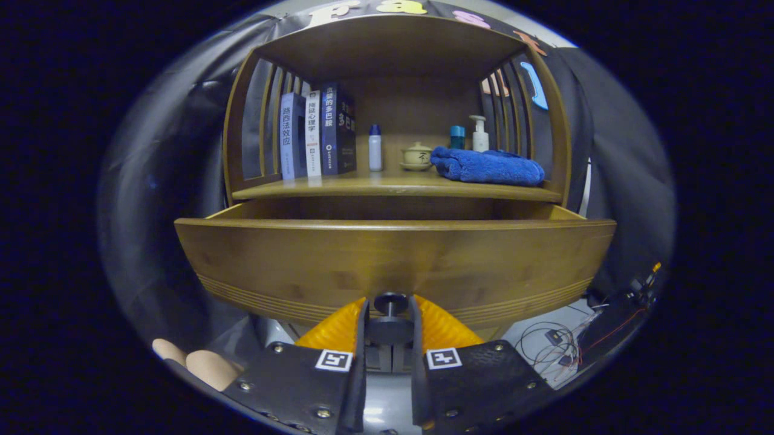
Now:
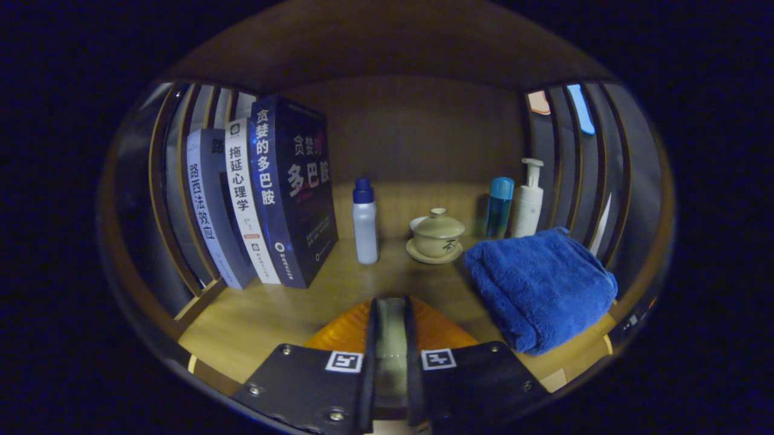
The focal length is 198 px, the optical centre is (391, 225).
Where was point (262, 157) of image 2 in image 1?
[328, 106]
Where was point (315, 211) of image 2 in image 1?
[347, 141]
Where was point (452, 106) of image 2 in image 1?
[429, 92]
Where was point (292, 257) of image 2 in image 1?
[335, 153]
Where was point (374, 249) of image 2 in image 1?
[379, 162]
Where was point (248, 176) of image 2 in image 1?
[318, 115]
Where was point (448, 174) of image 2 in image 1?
[427, 130]
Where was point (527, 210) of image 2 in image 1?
[477, 144]
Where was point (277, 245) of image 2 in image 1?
[327, 146]
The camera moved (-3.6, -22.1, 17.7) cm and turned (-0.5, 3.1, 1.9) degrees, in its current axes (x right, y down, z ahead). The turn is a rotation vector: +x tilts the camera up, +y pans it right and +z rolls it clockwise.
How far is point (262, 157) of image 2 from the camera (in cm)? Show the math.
Match in image 1: (328, 106)
Lens distortion: too large to triangulate
Depth by eye ≈ 16.2 cm
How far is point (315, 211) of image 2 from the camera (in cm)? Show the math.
Match in image 1: (347, 141)
Lens distortion: too large to triangulate
Depth by eye ≈ 26.9 cm
